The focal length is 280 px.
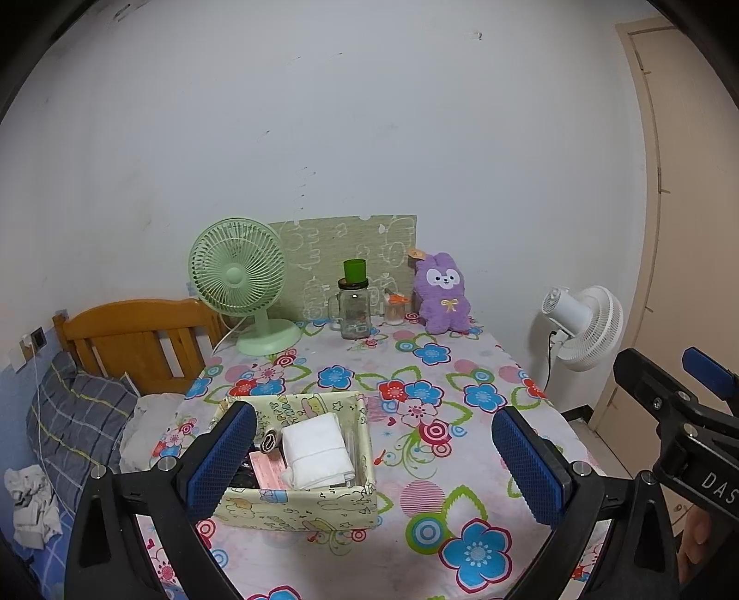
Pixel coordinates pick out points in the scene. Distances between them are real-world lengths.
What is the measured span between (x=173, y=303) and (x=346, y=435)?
699mm

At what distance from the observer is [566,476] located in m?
0.060

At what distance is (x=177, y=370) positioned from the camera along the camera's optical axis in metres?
0.828

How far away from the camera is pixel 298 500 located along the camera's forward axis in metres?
0.225

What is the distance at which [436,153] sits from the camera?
658 mm

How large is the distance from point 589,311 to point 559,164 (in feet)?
1.613

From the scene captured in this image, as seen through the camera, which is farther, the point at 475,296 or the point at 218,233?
the point at 475,296

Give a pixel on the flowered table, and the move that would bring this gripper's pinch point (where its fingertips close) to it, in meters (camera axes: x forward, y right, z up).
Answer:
(485, 544), offset (0.102, 0.130, -0.221)

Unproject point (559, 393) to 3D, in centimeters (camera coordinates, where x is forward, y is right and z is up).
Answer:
(111.7, 89.2, -33.9)

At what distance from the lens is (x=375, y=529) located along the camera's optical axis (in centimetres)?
26.9

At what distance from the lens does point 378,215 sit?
72.4cm

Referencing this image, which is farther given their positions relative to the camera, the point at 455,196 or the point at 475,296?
the point at 475,296

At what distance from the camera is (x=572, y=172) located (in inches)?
27.20

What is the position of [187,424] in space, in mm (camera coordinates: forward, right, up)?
(416, -339, -186)

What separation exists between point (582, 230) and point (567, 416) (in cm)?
99.0

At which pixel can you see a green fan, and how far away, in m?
[238, 277], 0.511 m

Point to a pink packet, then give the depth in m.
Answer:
(268, 471), 0.293 m

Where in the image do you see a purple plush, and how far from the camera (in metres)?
(441,293), 0.701 metres

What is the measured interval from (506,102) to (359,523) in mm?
1028

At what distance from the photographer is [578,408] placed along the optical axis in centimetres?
121.0

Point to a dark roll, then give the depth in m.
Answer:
[270,441], 0.306 m

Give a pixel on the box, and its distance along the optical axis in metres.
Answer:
[300,503], 0.228 metres
